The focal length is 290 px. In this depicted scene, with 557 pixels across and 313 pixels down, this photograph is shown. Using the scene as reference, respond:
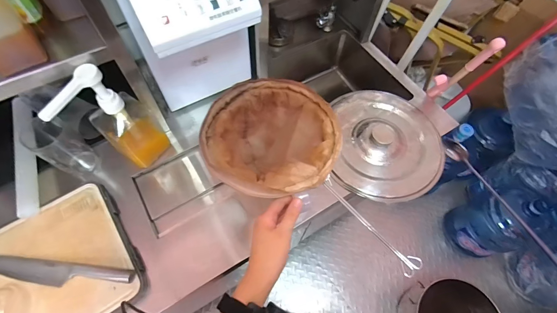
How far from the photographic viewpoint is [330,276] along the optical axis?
1.347 m

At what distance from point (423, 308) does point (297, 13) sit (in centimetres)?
124.2

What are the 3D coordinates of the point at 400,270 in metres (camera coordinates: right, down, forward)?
(0.556, 0.523, 1.314)

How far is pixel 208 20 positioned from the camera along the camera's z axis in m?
0.528

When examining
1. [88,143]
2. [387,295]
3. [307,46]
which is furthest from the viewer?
[387,295]

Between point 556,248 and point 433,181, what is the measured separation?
2.651 feet

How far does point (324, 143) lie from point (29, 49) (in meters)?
0.498

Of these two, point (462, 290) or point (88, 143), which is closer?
point (88, 143)

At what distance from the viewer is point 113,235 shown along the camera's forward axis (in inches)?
24.66

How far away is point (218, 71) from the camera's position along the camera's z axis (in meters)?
0.924

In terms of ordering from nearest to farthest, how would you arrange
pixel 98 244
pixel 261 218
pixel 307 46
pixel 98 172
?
pixel 261 218 → pixel 98 244 → pixel 98 172 → pixel 307 46

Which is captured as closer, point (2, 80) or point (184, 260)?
point (2, 80)

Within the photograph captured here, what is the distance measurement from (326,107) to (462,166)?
4.292 ft

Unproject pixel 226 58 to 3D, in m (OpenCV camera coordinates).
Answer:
(-0.164, -0.309, 0.908)

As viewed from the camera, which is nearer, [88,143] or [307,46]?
[88,143]

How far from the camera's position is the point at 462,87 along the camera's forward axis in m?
1.425

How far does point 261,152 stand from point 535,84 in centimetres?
107.5

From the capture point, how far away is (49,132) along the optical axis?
25.73 inches

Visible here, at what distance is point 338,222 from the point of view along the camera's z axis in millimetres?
1452

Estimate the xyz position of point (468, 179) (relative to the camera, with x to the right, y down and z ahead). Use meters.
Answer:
(0.985, 0.120, 1.490)

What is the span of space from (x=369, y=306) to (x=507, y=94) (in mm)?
1056

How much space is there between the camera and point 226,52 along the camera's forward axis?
89.6 cm

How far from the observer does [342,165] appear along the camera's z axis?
0.728m
